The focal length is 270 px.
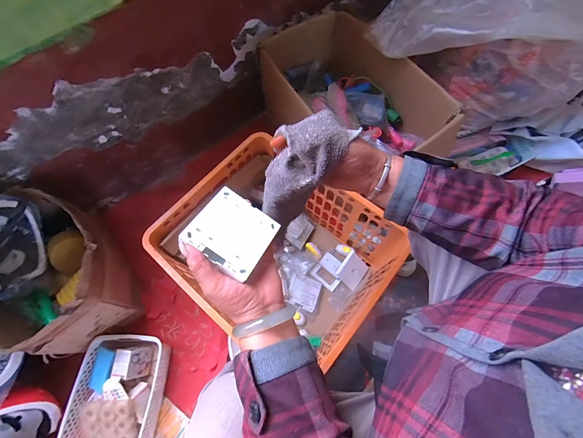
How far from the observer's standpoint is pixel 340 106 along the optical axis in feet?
2.573

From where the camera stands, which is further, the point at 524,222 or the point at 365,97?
the point at 365,97

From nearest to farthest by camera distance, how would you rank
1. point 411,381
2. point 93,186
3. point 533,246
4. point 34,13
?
point 411,381 < point 533,246 < point 34,13 < point 93,186

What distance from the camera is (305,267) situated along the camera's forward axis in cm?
78.0

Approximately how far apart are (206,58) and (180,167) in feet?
1.267

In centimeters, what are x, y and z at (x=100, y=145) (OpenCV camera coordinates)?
(-54.1, -20.7, 76.0)

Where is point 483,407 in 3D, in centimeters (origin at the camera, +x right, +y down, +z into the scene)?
(13.2, 13.0, 18.5)

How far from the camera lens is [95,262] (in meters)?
0.618

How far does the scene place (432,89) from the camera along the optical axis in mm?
718

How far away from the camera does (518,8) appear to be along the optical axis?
595 mm

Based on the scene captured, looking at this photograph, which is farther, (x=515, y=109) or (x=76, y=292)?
(x=515, y=109)

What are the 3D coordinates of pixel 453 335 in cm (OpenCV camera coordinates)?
(15.2, 10.9, 25.2)

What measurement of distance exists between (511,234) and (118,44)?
2.884ft

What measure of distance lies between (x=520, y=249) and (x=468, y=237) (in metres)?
0.052

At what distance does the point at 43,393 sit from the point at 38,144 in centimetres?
60.9

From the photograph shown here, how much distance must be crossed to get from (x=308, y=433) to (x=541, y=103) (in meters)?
0.969

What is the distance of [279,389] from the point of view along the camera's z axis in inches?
10.31

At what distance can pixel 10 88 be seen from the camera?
1.818 feet

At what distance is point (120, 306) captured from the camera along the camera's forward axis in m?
0.677

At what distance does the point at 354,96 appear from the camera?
0.823 m

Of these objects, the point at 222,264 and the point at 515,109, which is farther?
the point at 515,109

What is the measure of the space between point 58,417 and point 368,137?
1082mm

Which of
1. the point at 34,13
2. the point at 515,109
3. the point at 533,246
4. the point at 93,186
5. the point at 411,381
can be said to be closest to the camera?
the point at 411,381
